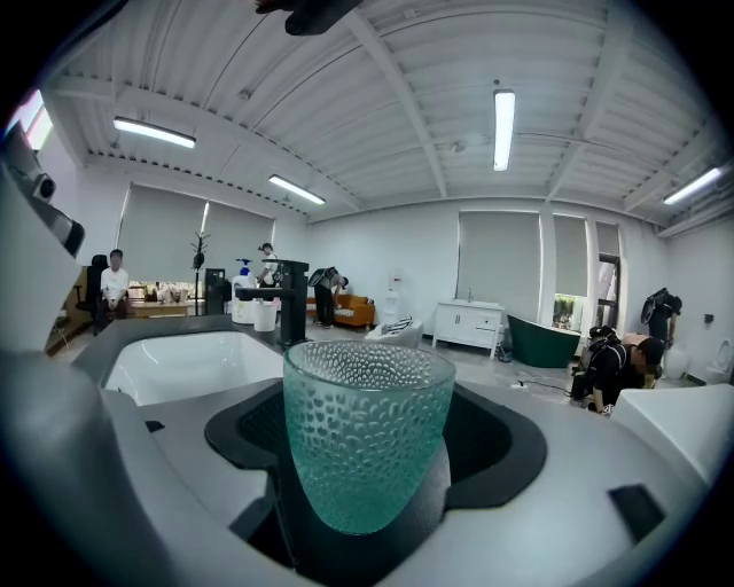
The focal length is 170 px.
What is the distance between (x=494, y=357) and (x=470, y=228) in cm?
229.3

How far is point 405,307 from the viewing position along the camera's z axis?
3.456 m

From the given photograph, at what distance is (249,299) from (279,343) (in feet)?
0.432

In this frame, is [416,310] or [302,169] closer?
[302,169]

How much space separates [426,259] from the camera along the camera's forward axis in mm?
3266

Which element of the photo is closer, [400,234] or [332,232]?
[400,234]

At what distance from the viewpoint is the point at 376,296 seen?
3775mm

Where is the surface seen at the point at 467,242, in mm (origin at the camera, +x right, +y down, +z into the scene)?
(1841, -1005, 2906)

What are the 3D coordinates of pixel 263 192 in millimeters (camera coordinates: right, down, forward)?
(-2380, -2342, 3179)

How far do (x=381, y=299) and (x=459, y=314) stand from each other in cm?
169.8

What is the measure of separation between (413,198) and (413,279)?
162.0 centimetres

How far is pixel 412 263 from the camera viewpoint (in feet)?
11.137

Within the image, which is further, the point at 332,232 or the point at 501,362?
the point at 332,232

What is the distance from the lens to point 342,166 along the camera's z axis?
2.463 m

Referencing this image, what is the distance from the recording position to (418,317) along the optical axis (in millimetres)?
3327

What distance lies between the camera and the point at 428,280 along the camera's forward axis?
3248mm

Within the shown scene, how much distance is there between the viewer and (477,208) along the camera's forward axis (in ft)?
9.035

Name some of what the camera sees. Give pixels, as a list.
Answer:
- green glass cup (365, 431)
